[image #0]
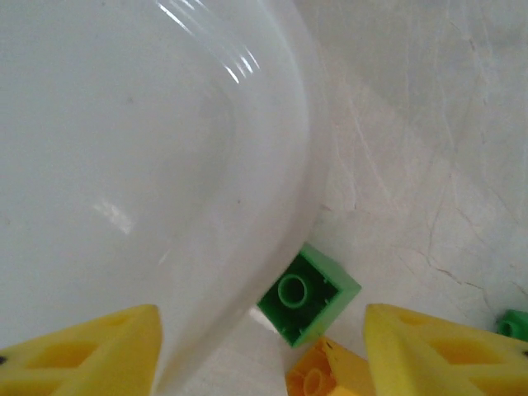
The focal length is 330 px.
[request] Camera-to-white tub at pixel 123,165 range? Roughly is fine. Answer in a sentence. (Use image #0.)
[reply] Judging by eye, the white tub at pixel 123,165 is 0.13 m from the camera.
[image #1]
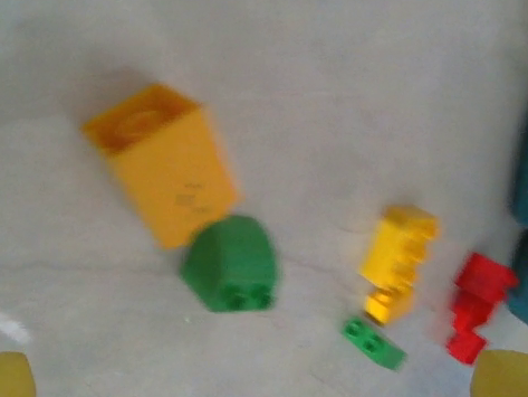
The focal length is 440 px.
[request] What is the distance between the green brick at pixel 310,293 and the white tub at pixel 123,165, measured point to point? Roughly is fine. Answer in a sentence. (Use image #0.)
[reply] distance from the green brick at pixel 310,293 to the white tub at pixel 123,165 is roughly 0.09 m
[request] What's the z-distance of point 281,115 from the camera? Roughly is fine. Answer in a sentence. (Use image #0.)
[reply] Seen from the camera, point 281,115 lies at a depth of 0.13 m.
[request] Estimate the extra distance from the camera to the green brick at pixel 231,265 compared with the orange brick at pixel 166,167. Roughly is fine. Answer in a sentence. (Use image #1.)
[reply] The additional distance from the camera to the green brick at pixel 231,265, beyond the orange brick at pixel 166,167, is 0.04 m.
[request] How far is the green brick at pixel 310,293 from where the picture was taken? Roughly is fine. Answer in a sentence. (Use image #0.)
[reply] In camera coordinates, the green brick at pixel 310,293 has a depth of 0.13 m.
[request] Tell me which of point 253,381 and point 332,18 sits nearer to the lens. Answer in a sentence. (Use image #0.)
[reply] The nearer to the camera, of point 253,381 and point 332,18, is point 332,18.
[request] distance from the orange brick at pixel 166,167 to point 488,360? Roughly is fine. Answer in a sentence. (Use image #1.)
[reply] Between the orange brick at pixel 166,167 and point 488,360, the distance is 0.09 m.
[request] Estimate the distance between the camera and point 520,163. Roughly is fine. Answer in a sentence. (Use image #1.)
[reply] The camera is separated from point 520,163 by 0.35 m.
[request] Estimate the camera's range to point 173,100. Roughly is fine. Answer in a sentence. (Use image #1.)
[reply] Point 173,100 lies at roughly 0.14 m from the camera.
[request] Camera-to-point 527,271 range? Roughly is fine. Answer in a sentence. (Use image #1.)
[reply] The range from the camera to point 527,271 is 0.43 m.
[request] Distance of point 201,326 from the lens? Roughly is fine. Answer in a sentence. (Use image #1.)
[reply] Measured from the camera, point 201,326 is 0.21 m away.
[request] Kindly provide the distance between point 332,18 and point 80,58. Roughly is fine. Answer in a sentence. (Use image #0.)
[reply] Taking depth into account, point 332,18 and point 80,58 are 0.10 m apart.
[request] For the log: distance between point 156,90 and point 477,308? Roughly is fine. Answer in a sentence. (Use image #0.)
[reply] The estimated distance from point 477,308 to point 156,90 is 0.18 m.
